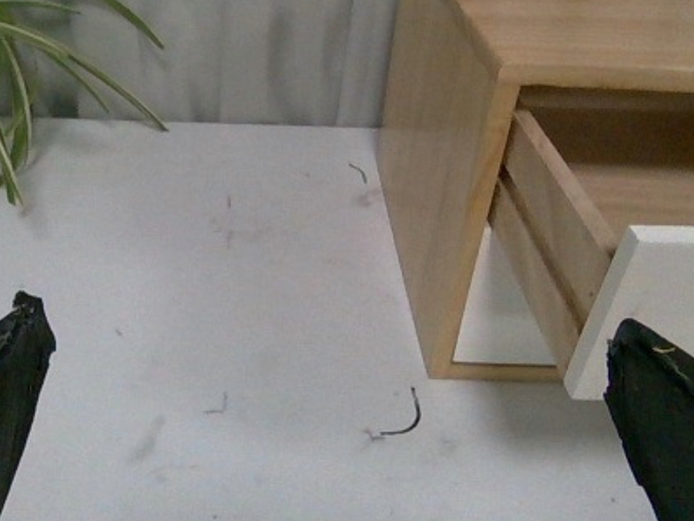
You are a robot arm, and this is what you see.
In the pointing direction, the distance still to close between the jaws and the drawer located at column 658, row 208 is 22.7 cm.
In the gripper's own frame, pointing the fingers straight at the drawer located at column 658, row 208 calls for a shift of 20.4 cm to the right and 13.3 cm down.
